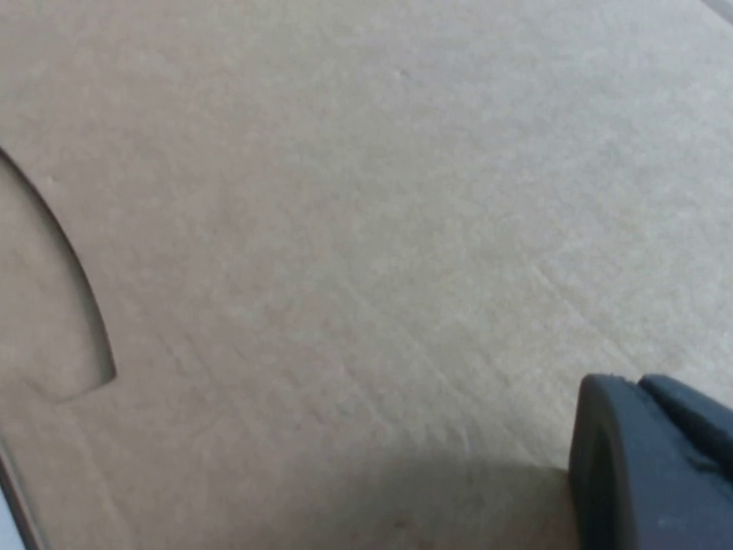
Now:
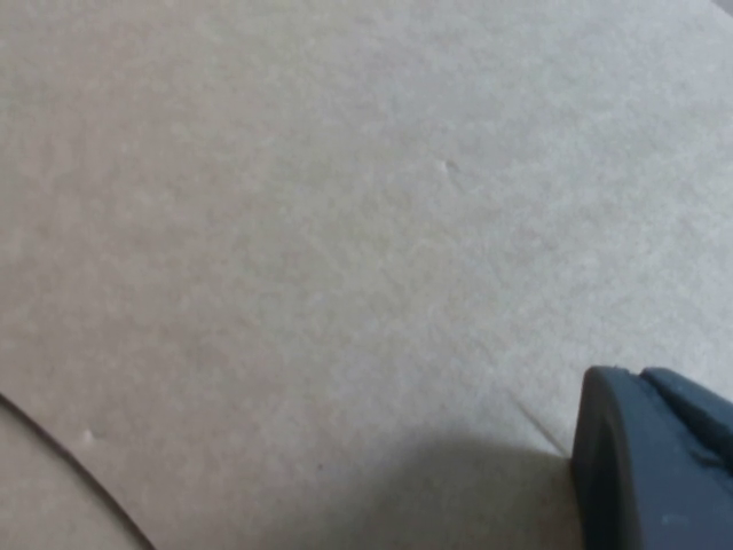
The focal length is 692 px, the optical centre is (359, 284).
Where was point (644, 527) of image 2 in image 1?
on the gripper
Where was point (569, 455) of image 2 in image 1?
on the gripper
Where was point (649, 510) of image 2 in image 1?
on the gripper
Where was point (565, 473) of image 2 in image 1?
on the gripper
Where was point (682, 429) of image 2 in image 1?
on the gripper
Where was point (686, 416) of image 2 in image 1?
on the gripper
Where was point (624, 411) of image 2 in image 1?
on the gripper
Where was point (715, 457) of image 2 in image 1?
on the gripper
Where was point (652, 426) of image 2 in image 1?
on the gripper
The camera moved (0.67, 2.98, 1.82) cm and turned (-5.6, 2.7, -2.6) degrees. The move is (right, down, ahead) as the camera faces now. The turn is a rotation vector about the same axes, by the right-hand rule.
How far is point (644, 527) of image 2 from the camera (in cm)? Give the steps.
In image 1: it moves with the camera, so can't triangulate
Depth by eye ~ 7.2 cm
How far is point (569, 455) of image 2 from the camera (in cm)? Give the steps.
In image 1: it moves with the camera, so can't triangulate
Depth by eye ~ 11.8 cm
